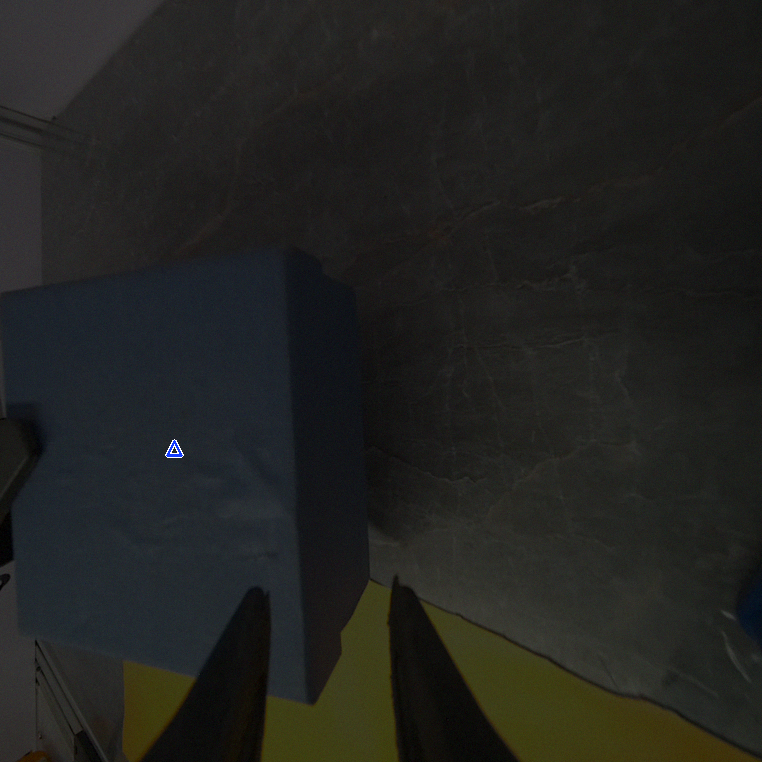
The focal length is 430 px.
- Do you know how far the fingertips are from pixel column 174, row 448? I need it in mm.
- 74 mm
